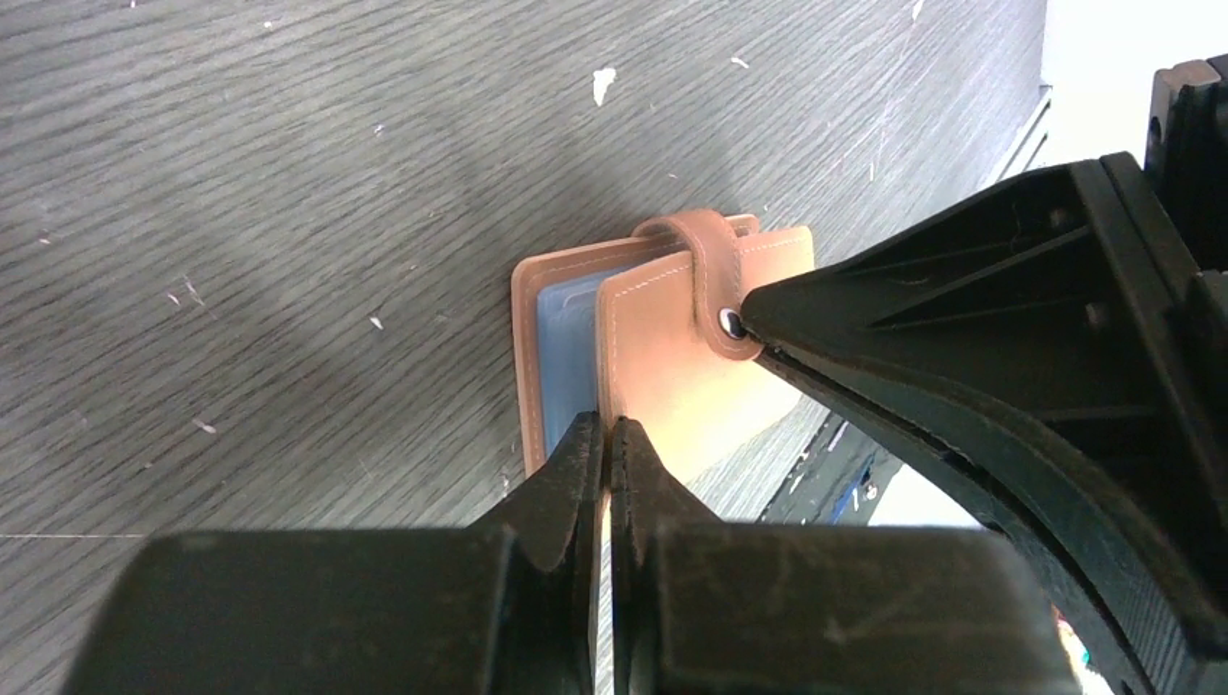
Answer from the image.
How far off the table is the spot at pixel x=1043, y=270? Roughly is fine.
It's 10 centimetres up.
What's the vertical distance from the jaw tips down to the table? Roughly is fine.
The drop is 2 centimetres.
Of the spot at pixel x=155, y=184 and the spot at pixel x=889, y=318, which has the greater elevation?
The spot at pixel x=889, y=318 is higher.
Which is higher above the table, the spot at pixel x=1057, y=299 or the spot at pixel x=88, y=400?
It's the spot at pixel x=1057, y=299.
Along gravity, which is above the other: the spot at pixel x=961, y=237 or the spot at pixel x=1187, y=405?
The spot at pixel x=1187, y=405 is higher.
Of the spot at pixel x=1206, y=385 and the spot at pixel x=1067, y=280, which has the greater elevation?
It's the spot at pixel x=1206, y=385.
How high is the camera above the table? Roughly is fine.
It's 12 centimetres up.
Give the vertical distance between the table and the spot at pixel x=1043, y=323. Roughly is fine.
It's 10 centimetres up.
